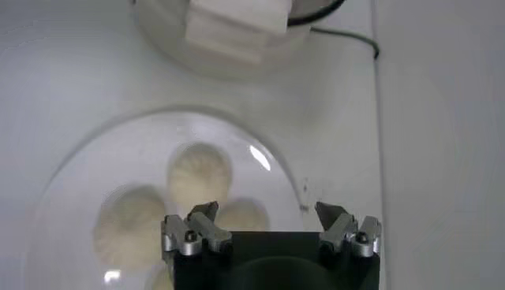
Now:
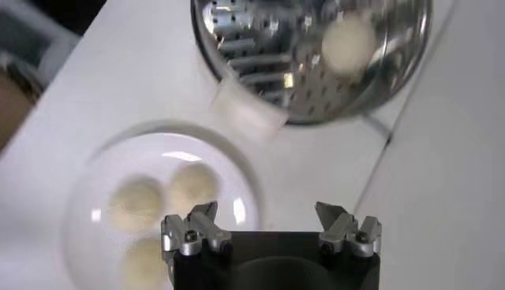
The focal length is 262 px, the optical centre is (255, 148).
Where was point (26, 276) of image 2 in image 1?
out of view
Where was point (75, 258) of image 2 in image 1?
out of view
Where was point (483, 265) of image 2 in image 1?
out of view
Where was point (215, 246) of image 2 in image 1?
on the gripper
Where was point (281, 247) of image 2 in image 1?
on the gripper
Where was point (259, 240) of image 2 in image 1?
on the gripper
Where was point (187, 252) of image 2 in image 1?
on the gripper
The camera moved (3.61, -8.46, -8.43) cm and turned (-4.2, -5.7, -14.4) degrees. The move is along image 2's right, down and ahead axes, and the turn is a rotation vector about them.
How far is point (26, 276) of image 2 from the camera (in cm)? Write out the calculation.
Match in image 1: out of view, so can't triangulate
Depth ≈ 38.7 cm
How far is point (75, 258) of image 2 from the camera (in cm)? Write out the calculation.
Match in image 1: out of view, so can't triangulate
Depth ≈ 40.1 cm
